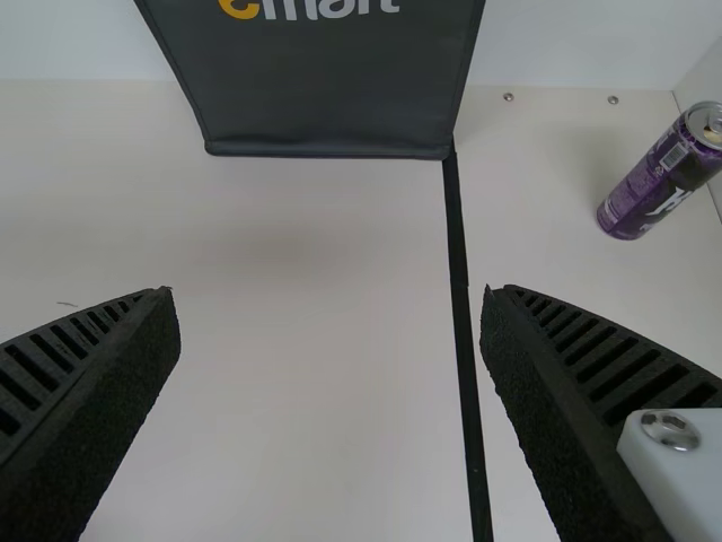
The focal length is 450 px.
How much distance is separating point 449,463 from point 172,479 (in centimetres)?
24.6

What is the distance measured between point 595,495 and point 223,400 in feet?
1.316

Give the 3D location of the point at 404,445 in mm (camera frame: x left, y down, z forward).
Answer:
(-39, 159, 402)

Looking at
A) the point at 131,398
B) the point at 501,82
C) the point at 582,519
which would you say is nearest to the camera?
the point at 582,519

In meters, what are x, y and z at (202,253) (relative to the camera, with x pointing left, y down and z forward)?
(0.173, -0.018, 0.481)

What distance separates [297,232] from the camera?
494mm

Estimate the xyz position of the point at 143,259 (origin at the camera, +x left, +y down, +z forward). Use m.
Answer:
(0.236, -0.012, 0.477)

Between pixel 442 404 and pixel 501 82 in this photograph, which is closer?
pixel 442 404

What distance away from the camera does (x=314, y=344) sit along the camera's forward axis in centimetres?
44.1

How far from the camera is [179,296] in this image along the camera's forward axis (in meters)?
0.460

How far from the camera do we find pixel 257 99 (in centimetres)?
46.3

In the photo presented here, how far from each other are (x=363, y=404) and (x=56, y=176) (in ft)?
1.467

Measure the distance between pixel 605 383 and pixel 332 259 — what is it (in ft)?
1.352

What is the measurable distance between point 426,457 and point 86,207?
45.8cm

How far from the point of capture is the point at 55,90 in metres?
0.577

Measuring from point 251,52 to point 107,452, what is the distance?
409 millimetres

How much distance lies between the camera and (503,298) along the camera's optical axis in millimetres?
105

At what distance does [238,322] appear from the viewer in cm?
44.9

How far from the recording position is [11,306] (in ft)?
1.487

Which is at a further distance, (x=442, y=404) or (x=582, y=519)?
(x=442, y=404)

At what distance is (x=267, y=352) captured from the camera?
43.6 cm

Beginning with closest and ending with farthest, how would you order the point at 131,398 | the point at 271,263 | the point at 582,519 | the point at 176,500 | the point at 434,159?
the point at 582,519, the point at 131,398, the point at 176,500, the point at 271,263, the point at 434,159
